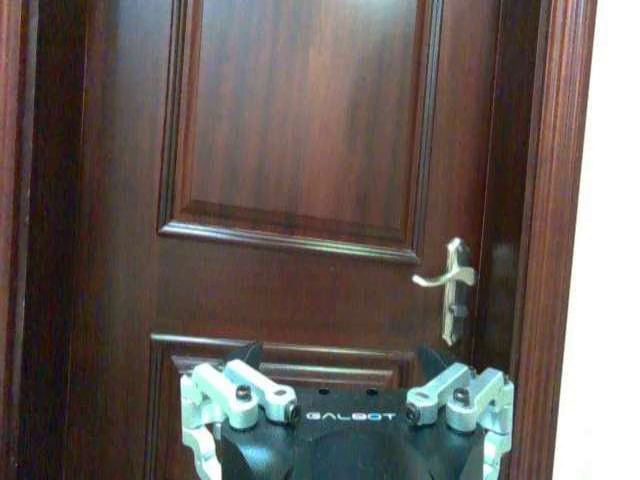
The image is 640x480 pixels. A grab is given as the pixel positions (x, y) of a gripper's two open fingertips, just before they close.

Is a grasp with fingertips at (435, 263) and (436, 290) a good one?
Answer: Yes

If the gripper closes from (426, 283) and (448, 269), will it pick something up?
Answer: No

